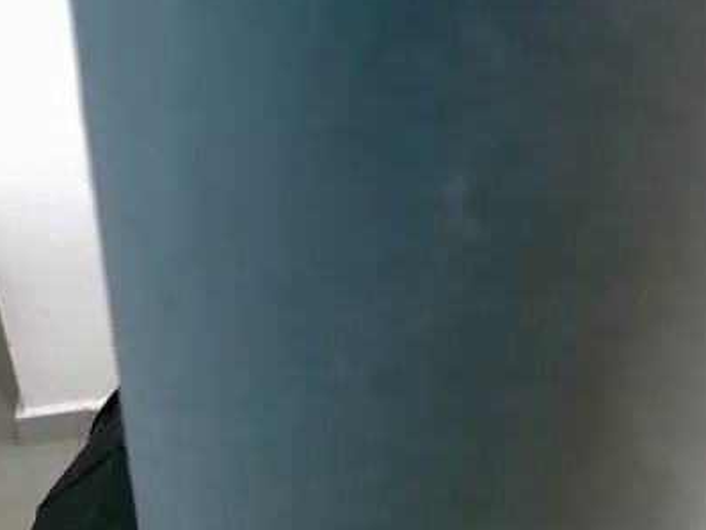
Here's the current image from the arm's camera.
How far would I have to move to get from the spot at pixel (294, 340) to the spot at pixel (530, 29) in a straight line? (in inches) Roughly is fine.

1

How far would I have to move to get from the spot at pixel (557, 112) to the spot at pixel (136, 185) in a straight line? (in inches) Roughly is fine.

1

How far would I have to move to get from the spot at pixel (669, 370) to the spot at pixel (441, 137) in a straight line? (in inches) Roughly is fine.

1

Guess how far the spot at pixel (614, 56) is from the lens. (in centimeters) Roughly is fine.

4

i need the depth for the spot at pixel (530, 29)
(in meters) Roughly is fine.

0.04

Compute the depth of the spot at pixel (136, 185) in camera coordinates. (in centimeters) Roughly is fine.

5

